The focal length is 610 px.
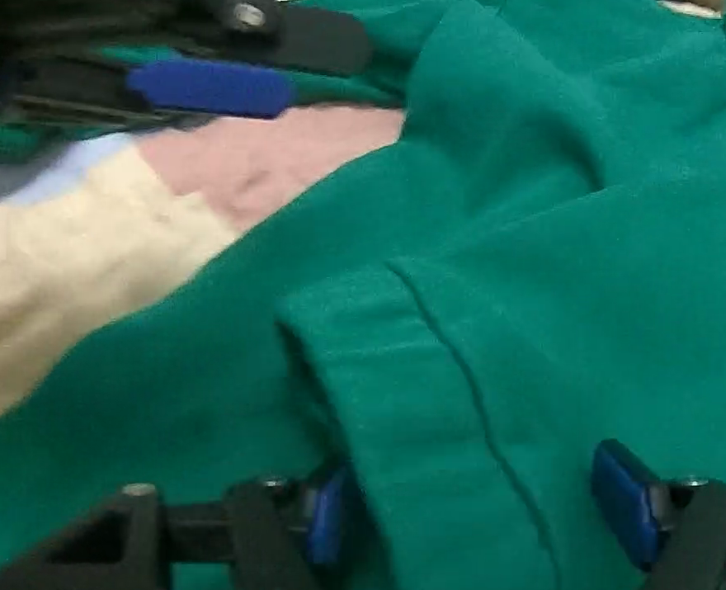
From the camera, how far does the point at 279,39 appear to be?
17.2 cm

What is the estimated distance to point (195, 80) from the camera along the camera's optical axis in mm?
178

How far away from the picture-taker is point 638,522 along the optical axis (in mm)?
89

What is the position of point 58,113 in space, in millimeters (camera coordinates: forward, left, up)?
(176, 101, 57)

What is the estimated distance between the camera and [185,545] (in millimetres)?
89

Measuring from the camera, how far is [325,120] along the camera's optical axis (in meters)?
0.436

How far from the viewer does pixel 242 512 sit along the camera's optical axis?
88 millimetres

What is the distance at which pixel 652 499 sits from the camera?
0.089 m

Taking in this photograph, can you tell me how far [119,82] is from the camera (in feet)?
0.572

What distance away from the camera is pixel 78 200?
0.374 m

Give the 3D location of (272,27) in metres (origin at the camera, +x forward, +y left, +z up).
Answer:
(0.168, 0.029, 0.078)

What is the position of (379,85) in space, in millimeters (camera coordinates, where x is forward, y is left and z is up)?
(439, -9, 154)

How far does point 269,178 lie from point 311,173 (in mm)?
27

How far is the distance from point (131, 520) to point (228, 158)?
349 millimetres
